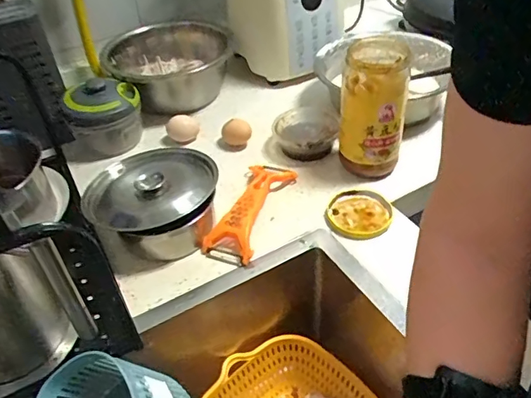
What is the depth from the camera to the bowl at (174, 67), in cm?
88.5
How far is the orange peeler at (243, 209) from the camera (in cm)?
64.6
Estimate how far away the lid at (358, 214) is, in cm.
64.3
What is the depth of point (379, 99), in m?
0.627
